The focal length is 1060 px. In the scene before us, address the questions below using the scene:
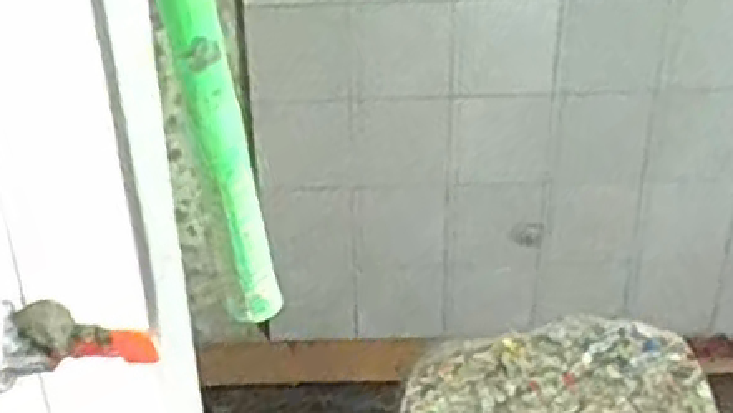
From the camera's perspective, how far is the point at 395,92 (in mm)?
1637

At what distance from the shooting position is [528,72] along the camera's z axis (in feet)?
5.211

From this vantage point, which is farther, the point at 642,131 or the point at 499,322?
the point at 499,322

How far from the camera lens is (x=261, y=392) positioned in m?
1.884

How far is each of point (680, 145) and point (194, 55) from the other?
1.250 metres

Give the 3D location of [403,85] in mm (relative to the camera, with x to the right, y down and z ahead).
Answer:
(55, -183, 1631)

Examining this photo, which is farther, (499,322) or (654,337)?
(499,322)

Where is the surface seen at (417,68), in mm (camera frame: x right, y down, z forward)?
(75, -207, 1619)

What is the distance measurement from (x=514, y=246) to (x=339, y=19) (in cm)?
46.3

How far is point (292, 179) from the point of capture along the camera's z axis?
171.5 cm

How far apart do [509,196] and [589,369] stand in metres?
0.537

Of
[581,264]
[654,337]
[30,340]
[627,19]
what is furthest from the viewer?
[581,264]

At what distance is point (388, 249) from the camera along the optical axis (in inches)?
68.88

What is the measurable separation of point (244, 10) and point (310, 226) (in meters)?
0.375

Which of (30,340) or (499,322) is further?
(499,322)

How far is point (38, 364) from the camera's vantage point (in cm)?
35.4

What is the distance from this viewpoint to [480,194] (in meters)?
1.697

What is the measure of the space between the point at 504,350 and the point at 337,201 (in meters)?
0.610

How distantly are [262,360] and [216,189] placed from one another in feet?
4.459

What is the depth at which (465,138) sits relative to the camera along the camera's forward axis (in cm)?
165.4

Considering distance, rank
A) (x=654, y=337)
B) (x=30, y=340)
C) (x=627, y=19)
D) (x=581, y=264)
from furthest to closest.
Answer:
(x=581, y=264), (x=627, y=19), (x=654, y=337), (x=30, y=340)

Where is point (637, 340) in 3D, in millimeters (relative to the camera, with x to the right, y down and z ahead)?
(294, 147, 1171)

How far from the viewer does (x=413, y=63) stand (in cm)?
161.2
